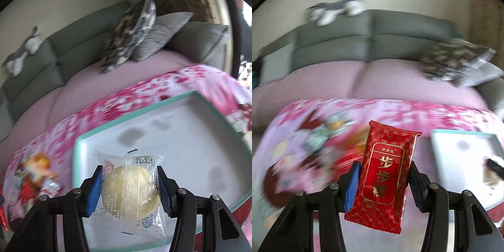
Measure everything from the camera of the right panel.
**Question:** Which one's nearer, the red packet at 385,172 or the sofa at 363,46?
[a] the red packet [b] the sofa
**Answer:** a

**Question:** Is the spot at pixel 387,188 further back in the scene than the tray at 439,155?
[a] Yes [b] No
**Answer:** b

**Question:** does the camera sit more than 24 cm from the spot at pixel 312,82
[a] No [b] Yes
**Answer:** b

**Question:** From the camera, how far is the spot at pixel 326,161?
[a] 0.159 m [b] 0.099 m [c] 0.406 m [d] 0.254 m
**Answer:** d

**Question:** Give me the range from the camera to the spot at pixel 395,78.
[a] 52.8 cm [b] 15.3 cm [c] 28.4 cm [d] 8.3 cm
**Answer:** a

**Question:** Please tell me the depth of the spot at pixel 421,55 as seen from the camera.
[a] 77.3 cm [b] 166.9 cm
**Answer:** a

